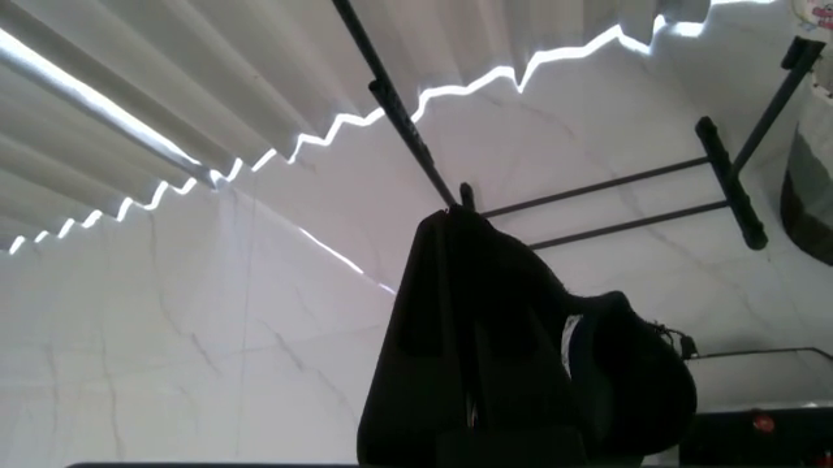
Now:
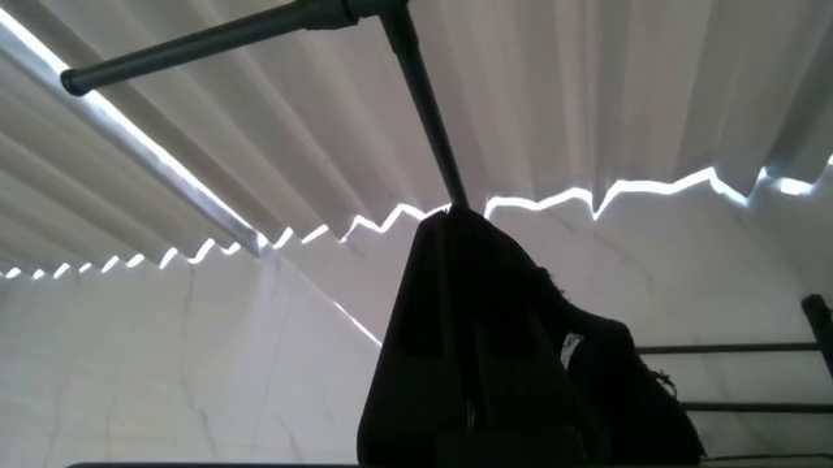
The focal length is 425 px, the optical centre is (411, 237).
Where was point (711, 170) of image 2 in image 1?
[617, 28]
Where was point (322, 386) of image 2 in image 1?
[296, 288]
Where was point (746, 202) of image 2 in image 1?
[649, 50]
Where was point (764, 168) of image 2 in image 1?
[661, 16]
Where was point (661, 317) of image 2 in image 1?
[584, 165]
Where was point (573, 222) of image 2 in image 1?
[500, 98]
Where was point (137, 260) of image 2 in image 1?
[93, 218]
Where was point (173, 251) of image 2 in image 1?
[128, 201]
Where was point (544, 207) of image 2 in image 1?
[473, 90]
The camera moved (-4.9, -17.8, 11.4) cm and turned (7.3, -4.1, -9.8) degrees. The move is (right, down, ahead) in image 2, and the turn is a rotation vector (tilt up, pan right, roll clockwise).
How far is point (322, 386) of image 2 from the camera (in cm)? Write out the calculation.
Match in image 1: (296, 288)
Lens distortion: small
Corrected for the turn = (296, 288) rotated by (-7.3, 4.1, 9.8) degrees = (314, 324)
Parallax in y = 324 - 386 = -62 px
Pixels from centre = 324 - 237 = 87 px
Depth = (focal length × move down - pixels from centre × move ahead) / parallax = (425 × (-17.8) - 87 × 11.4) / (-62) = (-7565 - 991.8) / (-62) = -8556.8 / (-62) = 138.0 cm
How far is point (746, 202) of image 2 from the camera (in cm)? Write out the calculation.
Match in image 1: (649, 50)
Lens distortion: small
Corrected for the turn = (649, 50) rotated by (-7.3, 4.1, 9.8) degrees = (704, 149)
Parallax in y = 149 - 202 = -53 px
Pixels from centre = 149 - 237 = -88 px
Depth = (focal length × move down - pixels from centre × move ahead) / parallax = (425 × (-17.8) - (-88) × 11.4) / (-53) = (-7565 - (-1003.2)) / (-53) = -6561.8 / (-53) = 123.8 cm
